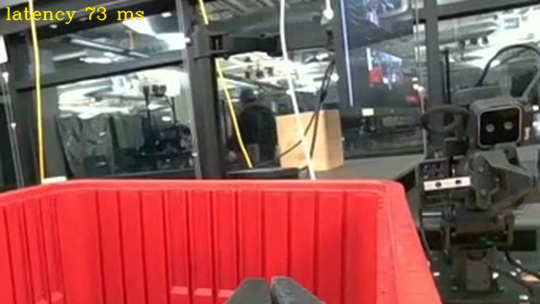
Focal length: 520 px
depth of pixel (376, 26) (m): 1.22
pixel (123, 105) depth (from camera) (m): 4.24
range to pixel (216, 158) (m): 1.31
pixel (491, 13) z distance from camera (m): 3.69
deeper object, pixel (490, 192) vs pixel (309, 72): pixel (309, 72)
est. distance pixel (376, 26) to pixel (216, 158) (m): 0.48
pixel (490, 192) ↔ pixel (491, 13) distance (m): 3.47
